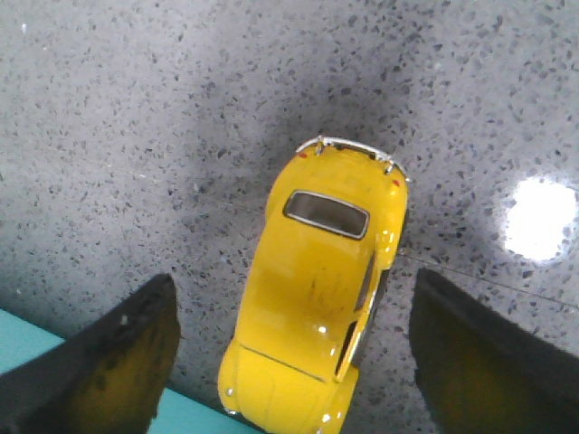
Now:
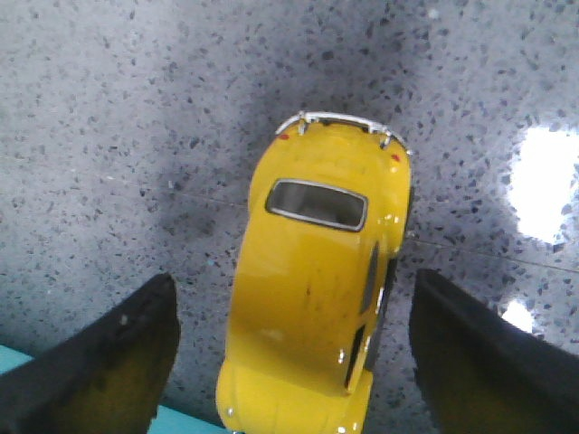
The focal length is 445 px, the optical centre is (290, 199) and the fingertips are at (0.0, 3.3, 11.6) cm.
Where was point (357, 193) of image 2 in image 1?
[362, 208]
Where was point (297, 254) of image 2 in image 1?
[305, 254]
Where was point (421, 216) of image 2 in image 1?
[413, 236]
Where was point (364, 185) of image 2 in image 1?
[367, 202]
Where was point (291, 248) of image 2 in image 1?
[301, 248]
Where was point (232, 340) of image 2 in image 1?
[240, 324]
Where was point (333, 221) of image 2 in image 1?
[339, 229]
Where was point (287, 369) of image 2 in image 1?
[286, 352]
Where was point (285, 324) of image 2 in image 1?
[289, 312]
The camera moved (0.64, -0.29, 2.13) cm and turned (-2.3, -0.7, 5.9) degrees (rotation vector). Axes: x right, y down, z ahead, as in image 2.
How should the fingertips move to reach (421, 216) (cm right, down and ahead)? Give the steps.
Match in image 1: (413, 236)
Lens distortion: small
Corrected for the turn = (413, 236) rotated by (2.3, 0.7, -5.9) degrees = (421, 205)
Shift in y = 205 − 216 = -11 px
Pixels from centre = 205 − 199 = 6 px
Depth = (focal length × move down − pixels from centre × move ahead) ÷ shift = (445 × (-0.29) − 6 × 2.13) ÷ (-11) = (-129.05 − 12.78) ÷ (-11) = -141.83 ÷ (-11) = 12.9 cm
Right of the camera = (x − centre x) × depth ÷ focal length = (421 − 290) × 12.9 ÷ 445 = 3.8 cm
Down from the camera = (y − centre y) × depth ÷ focal length = (216 − 199) × 12.9 ÷ 445 = 0.5 cm
From the fingertips = (right, down, depth) − fingertips = (3.8, 0.5, 12.9) − (0.0, 3.3, 11.6) = (3.8, -2.8, 1.3) cm
Would the fingertips close on that exact spot? no
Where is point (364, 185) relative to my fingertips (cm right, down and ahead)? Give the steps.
Match in image 1: (367, 202)
Lens distortion: small
Corrected for the turn = (367, 202) rotated by (2.3, 0.7, -5.9) degrees = (372, 176)
Shift in y = 176 − 185 = -9 px, too small to triangulate
Depth by eye ≈ 11.8 cm
Right of the camera = (x − centre x) × depth ÷ focal length = (364 − 290) × 11.8 ÷ 445 = 2.0 cm
Down from the camera = (y − centre y) × depth ÷ focal length = (185 − 199) × 11.8 ÷ 445 = -0.4 cm
From the fingertips = (right, down, depth) − fingertips = (2.0, -0.4, 11.8) − (0.0, 3.3, 11.6) = (2.0, -3.7, 0.2) cm
Would the fingertips close on that exact spot? no
